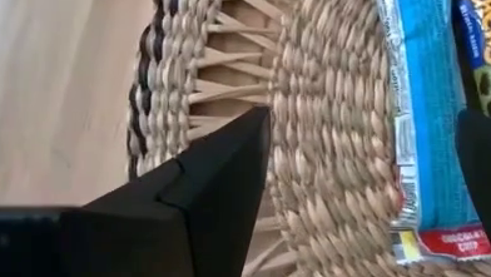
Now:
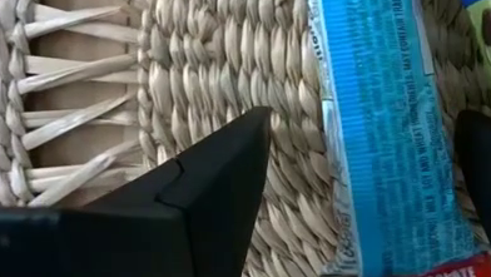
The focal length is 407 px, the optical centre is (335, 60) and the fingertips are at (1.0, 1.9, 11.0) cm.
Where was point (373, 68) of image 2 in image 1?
[434, 94]
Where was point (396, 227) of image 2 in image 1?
[442, 192]
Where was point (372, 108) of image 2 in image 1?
[432, 118]
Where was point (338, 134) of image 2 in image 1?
[411, 132]
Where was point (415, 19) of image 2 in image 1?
[457, 70]
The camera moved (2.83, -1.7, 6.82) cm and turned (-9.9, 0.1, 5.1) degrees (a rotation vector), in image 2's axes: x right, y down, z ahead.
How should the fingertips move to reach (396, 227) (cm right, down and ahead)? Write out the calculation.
Same point in image 1: (442, 192)
Lens distortion: small
Without the rotation = (442, 192) rotated by (9.9, -0.1, -5.1) degrees = (445, 108)
Parallax in y = 108 − 227 = -119 px
Pixels from centre = 108 − 60 = 48 px
Depth = (focal length × move down − pixels from centre × move ahead) / parallax = (407 × (-1.7) − 48 × 6.82) / (-119) = (-691.9 − 327.36) / (-119) = -1019.26 / (-119) = 8.6 cm
Right of the camera = (x − centre x) × depth / focal length = (396 − 335) × 8.6 / 407 = 1.3 cm
Down from the camera = (y − centre y) × depth / focal length = (227 − 60) × 8.6 / 407 = 3.5 cm
Offset = (right, down, depth) − fingertips = (1.3, 3.5, 8.6) − (1.0, 1.9, 11.0) = (0.3, 1.6, -2.4) cm
Is that point where the fingertips would close? maybe
